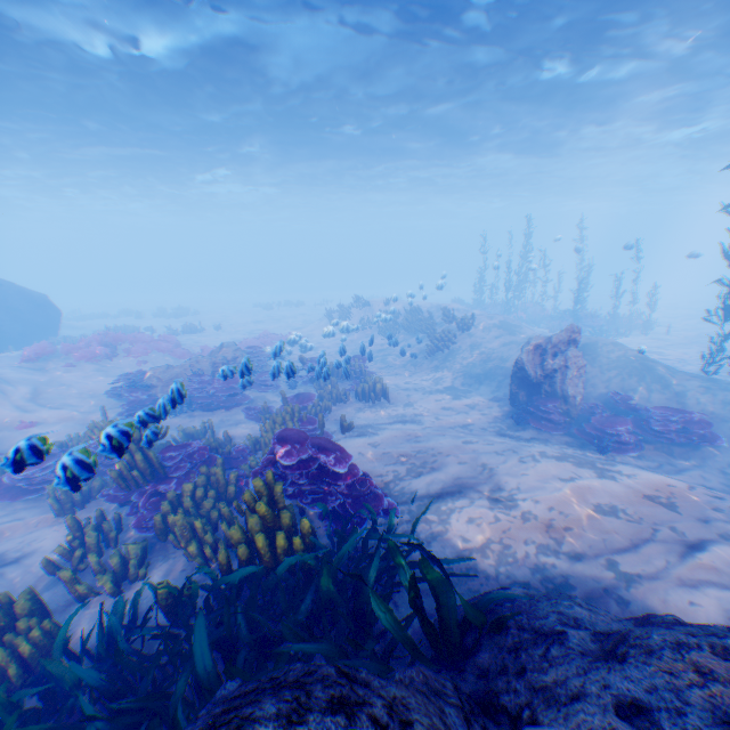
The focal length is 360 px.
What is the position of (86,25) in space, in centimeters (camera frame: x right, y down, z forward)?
(-925, -1125, 1210)

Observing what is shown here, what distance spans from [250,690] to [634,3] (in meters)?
19.0

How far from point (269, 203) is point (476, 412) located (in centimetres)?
4686

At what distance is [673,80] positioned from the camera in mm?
16984

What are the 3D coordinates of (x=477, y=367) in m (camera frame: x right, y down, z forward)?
(4.80, 0.12, 15.61)

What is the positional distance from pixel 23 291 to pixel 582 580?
28.7 metres

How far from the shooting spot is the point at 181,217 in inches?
2406

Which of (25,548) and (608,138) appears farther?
(608,138)

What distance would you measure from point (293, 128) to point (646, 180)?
4030 centimetres

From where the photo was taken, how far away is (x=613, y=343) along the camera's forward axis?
13070mm

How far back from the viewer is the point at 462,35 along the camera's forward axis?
1318 cm

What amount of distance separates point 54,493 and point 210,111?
1966 centimetres

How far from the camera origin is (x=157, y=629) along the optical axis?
423 centimetres

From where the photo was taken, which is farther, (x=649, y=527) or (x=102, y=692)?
(x=649, y=527)

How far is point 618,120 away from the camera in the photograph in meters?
21.9

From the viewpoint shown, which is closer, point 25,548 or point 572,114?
point 25,548

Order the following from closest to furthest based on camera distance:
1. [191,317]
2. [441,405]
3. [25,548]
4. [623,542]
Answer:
[623,542] < [25,548] < [441,405] < [191,317]

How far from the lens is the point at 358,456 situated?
7930 millimetres

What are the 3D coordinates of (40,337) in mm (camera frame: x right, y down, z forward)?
(-19101, -1645, 21484)

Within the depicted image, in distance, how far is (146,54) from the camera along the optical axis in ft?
45.3

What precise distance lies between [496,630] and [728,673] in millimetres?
1423

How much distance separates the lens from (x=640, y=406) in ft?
35.2

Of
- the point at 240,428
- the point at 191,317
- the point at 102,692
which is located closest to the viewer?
the point at 102,692
